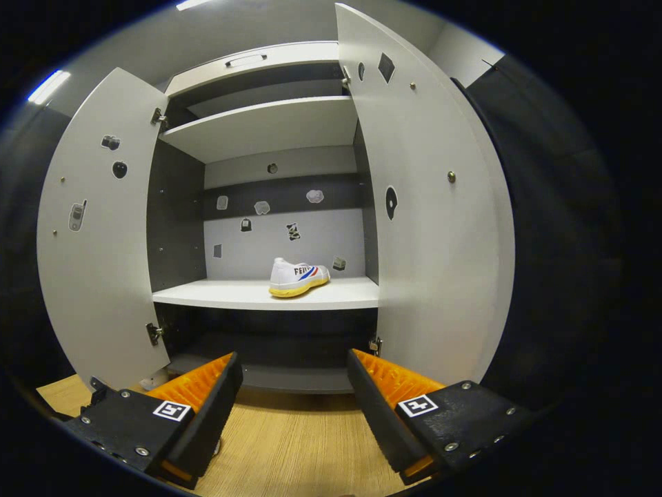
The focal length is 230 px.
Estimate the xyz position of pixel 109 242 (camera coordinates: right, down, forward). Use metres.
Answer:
(-0.412, -0.018, 0.255)

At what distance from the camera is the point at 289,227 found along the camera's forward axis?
2.160 feet

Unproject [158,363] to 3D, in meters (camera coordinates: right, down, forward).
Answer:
(-0.388, 0.311, 0.323)

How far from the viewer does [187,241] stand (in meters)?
0.552

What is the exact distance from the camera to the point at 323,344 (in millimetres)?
548

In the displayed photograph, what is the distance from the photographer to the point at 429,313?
6.99 inches

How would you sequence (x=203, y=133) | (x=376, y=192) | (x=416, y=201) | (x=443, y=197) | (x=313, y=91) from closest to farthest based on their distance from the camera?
(x=443, y=197), (x=416, y=201), (x=376, y=192), (x=203, y=133), (x=313, y=91)

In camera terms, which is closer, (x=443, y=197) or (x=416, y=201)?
(x=443, y=197)

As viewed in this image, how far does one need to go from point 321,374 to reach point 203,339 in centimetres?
37.6

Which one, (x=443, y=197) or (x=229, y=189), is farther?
(x=229, y=189)

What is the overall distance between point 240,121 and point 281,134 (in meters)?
0.134

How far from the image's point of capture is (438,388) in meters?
0.083

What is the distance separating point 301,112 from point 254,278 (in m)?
0.557

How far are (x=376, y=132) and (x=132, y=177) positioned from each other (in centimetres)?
49.7

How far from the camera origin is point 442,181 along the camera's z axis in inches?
5.66

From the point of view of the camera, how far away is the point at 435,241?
169 millimetres

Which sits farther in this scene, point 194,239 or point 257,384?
point 194,239

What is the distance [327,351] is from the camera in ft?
1.657

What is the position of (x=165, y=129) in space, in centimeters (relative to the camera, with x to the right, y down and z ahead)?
(-43.2, -39.0, 38.9)

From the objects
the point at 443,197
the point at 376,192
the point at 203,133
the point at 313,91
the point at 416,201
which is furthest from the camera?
the point at 313,91

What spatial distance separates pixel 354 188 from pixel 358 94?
0.368 metres

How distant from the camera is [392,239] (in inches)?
11.37

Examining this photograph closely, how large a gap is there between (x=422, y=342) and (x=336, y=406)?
0.416m
